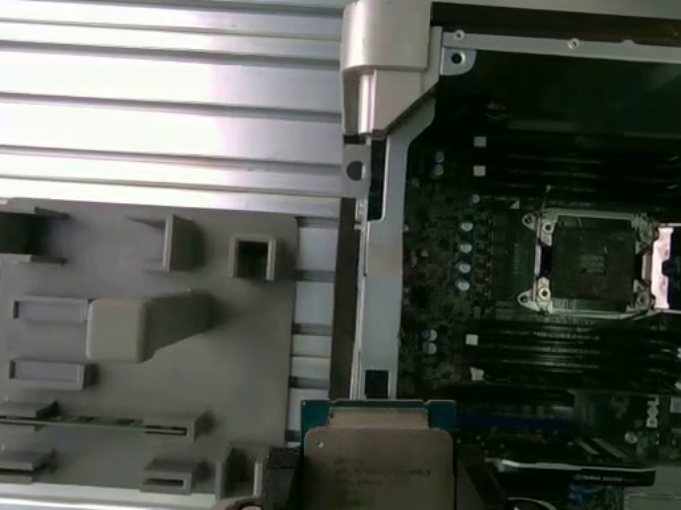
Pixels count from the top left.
1. Is the separation between the cpu at (377, 488) and the camera under 20 cm?
Yes
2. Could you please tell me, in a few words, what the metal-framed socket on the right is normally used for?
Holding a computer's processor
3. distance from camera to the holder at (122, 335)?
~24.5 cm
4. What is the depth value of the surface at (546, 33)?
~22.4 cm
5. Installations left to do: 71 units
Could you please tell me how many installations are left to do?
There are 71 units left to install.
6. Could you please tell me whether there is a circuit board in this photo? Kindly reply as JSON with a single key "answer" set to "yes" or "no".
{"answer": "yes"}
7. I'd like to know the distance between the cpu at (377, 488) and the holder at (122, 335).
~15.1 cm
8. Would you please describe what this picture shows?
A gripper at the bottom edge holds a processor chip, with an open computer case and its dark motherboard on the right and a grey plate with raised holders on a ribbed metal surface on the left.
